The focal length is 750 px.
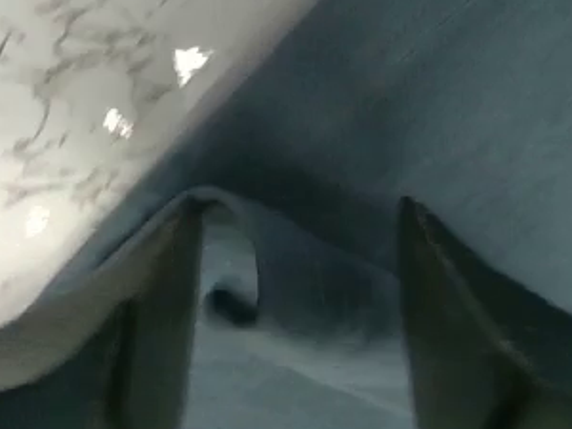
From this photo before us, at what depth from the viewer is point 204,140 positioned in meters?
0.146

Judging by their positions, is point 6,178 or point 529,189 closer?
point 6,178

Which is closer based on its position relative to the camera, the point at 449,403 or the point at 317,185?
the point at 449,403

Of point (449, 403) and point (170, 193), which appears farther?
point (170, 193)

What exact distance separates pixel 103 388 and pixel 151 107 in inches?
2.72

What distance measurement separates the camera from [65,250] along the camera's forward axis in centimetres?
16.4

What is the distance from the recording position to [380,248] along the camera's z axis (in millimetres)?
174

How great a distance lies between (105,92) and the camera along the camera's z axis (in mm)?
136

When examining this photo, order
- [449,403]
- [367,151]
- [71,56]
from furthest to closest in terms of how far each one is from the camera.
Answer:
[367,151]
[71,56]
[449,403]

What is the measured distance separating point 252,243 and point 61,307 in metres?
0.064

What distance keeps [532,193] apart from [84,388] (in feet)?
0.401

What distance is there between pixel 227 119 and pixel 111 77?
0.077ft

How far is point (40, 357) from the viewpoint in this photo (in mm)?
76

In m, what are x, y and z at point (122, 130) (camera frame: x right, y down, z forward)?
(-0.031, -0.016, 0.142)

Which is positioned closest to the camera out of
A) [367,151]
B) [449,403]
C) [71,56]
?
[449,403]

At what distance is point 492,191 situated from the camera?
16.7 centimetres

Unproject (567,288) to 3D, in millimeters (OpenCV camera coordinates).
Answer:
(74, 19, 197)

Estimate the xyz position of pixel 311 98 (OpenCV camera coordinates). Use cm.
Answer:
(0.5, -2.2, 14.2)

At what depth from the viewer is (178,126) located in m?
0.143

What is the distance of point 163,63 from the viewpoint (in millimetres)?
133

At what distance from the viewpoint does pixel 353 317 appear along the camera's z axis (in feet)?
0.564

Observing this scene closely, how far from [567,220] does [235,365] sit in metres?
0.089

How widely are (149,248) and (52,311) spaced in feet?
0.082
